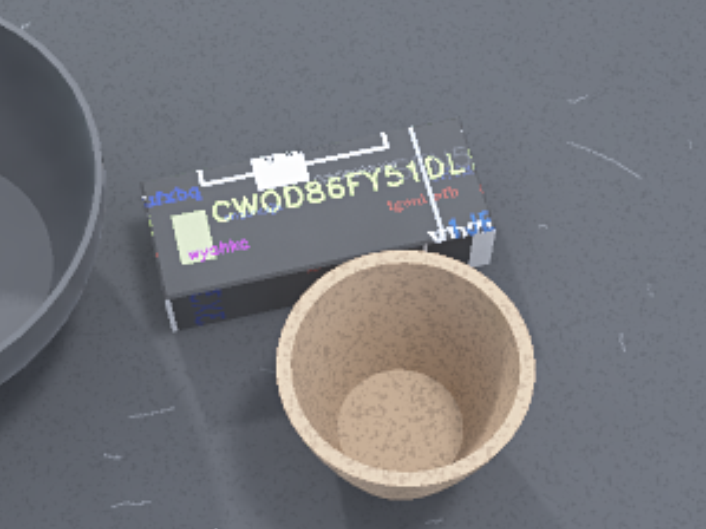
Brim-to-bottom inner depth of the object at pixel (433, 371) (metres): 0.038 meters
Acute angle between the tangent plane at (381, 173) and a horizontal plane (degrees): 0°
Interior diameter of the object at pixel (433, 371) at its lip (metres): 0.051 meters
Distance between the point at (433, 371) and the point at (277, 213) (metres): 0.055 meters
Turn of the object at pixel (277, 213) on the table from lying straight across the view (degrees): 14°
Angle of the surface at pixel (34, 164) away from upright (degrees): 35°
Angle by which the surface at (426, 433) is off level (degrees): 0°
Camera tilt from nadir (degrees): 28°
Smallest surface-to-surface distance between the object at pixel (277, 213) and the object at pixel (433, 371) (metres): 0.016 meters
